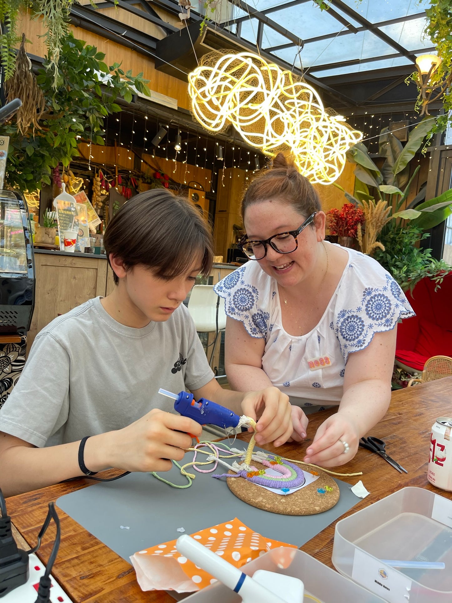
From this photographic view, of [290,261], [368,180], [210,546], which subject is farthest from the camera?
[368,180]

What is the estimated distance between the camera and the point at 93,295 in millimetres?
3193

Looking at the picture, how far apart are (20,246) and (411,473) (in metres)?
1.88

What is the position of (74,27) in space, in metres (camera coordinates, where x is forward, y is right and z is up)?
(4.82, -1.63, 2.95)

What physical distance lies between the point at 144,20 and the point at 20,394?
5.70m

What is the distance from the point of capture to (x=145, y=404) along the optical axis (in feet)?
3.84

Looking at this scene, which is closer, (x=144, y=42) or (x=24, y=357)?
(x=24, y=357)

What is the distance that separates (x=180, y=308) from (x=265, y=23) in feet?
16.8

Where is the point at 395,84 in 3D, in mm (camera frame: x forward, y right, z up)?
(6430, 2437, 3119)

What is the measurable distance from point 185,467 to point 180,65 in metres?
5.53

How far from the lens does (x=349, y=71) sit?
21.5 feet

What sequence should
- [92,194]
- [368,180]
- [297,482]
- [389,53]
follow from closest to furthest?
[297,482]
[368,180]
[389,53]
[92,194]

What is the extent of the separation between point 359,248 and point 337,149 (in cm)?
106

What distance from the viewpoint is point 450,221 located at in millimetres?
5547

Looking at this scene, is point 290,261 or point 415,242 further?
point 415,242

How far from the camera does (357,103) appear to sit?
6969 mm

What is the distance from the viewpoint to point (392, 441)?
1144 mm

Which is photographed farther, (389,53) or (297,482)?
(389,53)

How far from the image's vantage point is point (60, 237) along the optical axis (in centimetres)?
317

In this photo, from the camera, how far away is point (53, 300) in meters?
3.00

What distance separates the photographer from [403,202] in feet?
21.2

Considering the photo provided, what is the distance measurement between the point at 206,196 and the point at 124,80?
5362mm

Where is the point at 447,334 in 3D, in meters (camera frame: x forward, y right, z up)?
(4.33, 2.14, -0.32)
